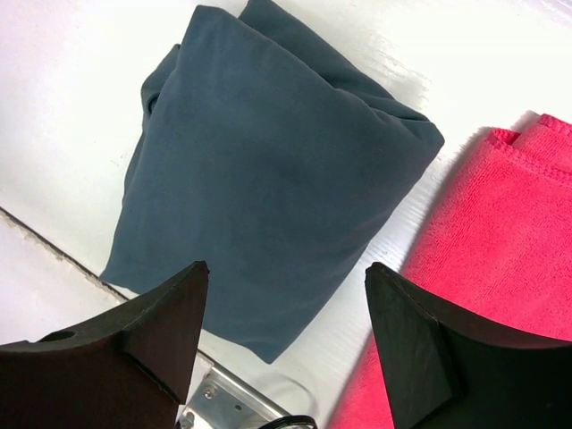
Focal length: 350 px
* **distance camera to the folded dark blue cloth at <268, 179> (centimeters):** 20
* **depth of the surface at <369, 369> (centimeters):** 26
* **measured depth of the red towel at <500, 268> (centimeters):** 21
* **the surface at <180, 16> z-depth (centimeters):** 23
